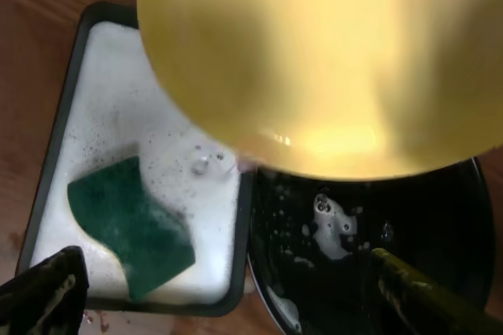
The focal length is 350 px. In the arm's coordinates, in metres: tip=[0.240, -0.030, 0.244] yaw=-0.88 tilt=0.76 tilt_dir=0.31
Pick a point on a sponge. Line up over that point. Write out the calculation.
Sponge: at (133, 230)
Going straight down, the gripper lands at: (136, 236)
Offset right in the image ≈ -0.003 m
Offset up in the image ≈ 0.005 m
Image right, in the arm's axes = (cos(yaw), sin(yaw)) = (cos(-0.88), sin(-0.88)) = (0.637, -0.771)
Image up, in the arm's axes = (-sin(yaw), cos(yaw)) = (0.771, 0.637)
Move = offset right × image right + offset up × image up = -0.003 × (0.637, -0.771) + 0.005 × (0.771, 0.637) = (0.002, 0.005) m
Goal = tip + move = (0.240, -0.030) + (0.002, 0.005) = (0.242, -0.025) m
Length of the move = √(0.002² + 0.005²) = 0.005 m
Lined up before the move (within 0.02 m)? 0.005 < 0.02, so yes
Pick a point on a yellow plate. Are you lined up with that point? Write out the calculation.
Yellow plate: at (351, 49)
Going straight down, the gripper lands at: (136, 236)
Offset right in the image ≈ 0.077 m
Offset up in the image ≈ 0.096 m
Image right, in the arm's axes = (cos(yaw), sin(yaw)) = (cos(-0.88), sin(-0.88)) = (0.637, -0.771)
Image up, in the arm's axes = (-sin(yaw), cos(yaw)) = (0.771, 0.637)
Move = offset right × image right + offset up × image up = 0.077 × (0.637, -0.771) + 0.096 × (0.771, 0.637) = (0.123, 0.002) m
Goal = tip + move = (0.240, -0.030) + (0.123, 0.002) = (0.363, -0.028) m
Length of the move = √(0.123² + 0.002²) = 0.123 m
Lined up (within 0.02 m)? 0.123 ≥ 0.02, so no
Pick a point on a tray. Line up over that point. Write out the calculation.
Tray: at (54, 154)
Going straight down, the gripper lands at: (136, 236)
Offset right in the image ≈ -0.075 m
Offset up in the image ≈ 0.070 m
Image right, in the arm's axes = (cos(yaw), sin(yaw)) = (cos(-0.88), sin(-0.88)) = (0.637, -0.771)
Image up, in the arm's axes = (-sin(yaw), cos(yaw)) = (0.771, 0.637)
Move = offset right × image right + offset up × image up = -0.075 × (0.637, -0.771) + 0.070 × (0.771, 0.637) = (0.006, 0.102) m
Goal = tip + move = (0.240, -0.030) + (0.006, 0.102) = (0.246, 0.072) m
Length of the move = √(0.006² + 0.102²) = 0.102 m
Lined up before the move (within 0.02 m)? 0.102 ≥ 0.02, so no
